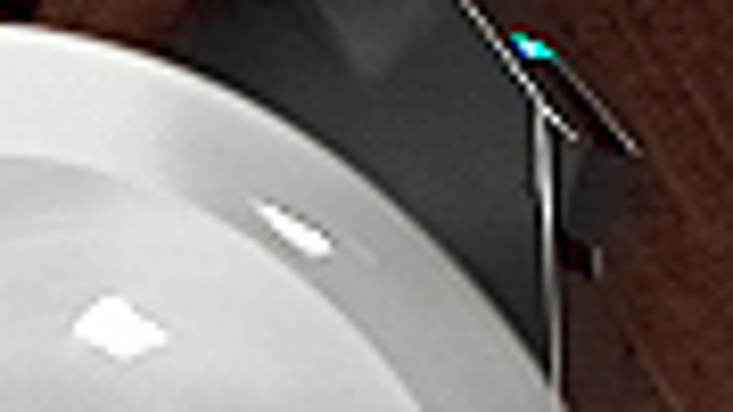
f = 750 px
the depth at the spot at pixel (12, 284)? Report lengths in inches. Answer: It's 6.2 in away.
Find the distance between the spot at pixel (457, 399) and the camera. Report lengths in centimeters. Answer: The camera is 13.9 cm from the spot at pixel (457, 399).
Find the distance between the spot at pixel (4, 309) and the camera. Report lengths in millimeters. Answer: Maybe 156 mm.
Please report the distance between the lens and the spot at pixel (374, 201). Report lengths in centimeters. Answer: About 13.5 cm.
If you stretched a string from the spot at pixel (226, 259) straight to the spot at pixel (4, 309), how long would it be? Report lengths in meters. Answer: The distance is about 0.048 m.
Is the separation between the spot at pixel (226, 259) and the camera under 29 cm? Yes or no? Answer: Yes.
